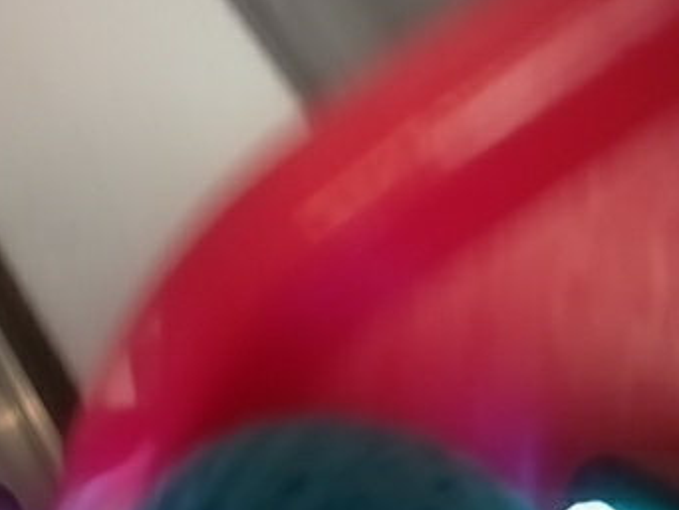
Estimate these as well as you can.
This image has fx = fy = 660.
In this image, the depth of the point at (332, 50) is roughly 11.9 centimetres.
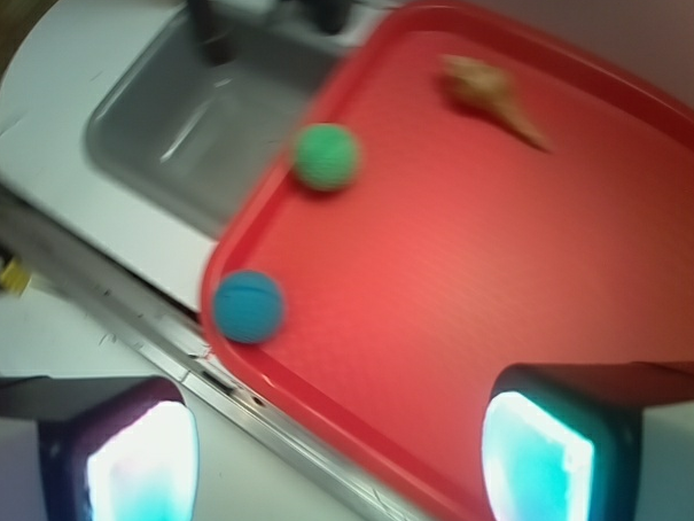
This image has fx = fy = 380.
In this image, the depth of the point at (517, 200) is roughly 26.2 centimetres.
